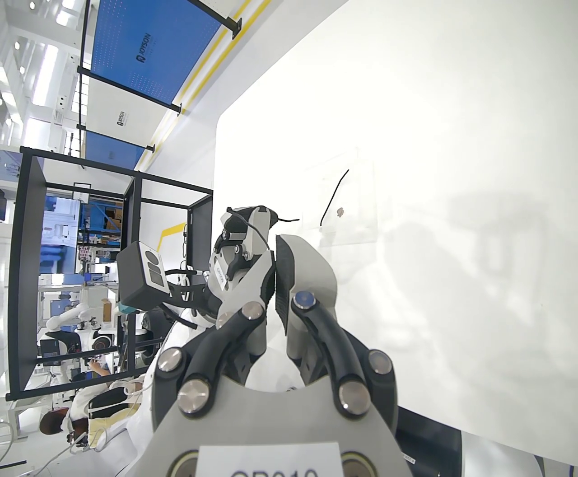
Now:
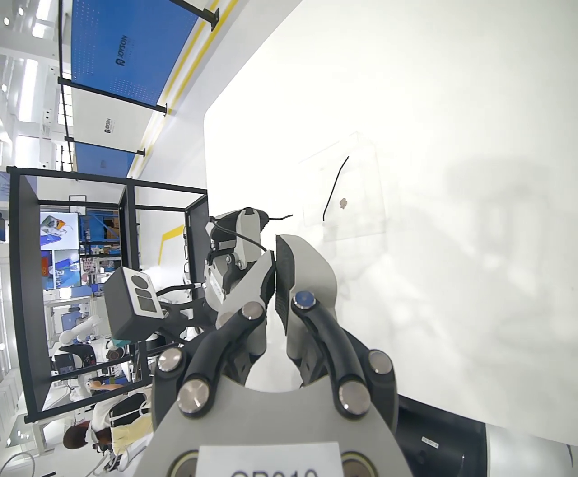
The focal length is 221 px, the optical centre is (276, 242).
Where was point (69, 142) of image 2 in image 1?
[81, 131]
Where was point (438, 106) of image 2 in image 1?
[434, 132]
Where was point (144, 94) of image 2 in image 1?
[160, 92]
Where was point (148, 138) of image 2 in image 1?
[159, 135]
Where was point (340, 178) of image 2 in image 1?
[339, 188]
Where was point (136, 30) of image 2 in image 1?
[159, 30]
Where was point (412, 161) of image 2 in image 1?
[407, 179]
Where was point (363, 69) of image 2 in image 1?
[370, 92]
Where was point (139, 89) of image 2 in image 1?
[156, 87]
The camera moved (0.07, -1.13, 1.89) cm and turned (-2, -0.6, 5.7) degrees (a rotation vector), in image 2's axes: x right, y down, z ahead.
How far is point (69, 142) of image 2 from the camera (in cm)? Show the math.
Same point in image 1: (81, 131)
Lens distortion: too large to triangulate
Estimated depth ≈ 320.6 cm
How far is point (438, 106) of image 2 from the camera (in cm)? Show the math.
Same point in image 1: (434, 132)
Lens distortion: too large to triangulate
Estimated depth ≈ 21.3 cm
